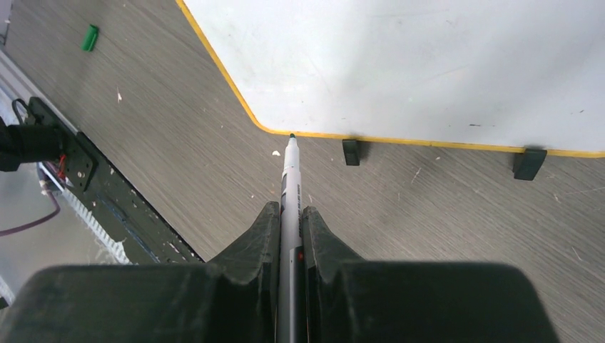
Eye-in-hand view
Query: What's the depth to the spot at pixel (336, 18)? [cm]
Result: 19.1
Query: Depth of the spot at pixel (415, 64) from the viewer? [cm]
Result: 20.0
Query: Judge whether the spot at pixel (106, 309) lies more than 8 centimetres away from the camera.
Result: no
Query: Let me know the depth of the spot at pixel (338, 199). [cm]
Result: 33.2
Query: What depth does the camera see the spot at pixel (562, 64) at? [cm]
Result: 16.8
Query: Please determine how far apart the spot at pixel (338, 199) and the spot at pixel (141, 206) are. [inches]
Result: 12.4
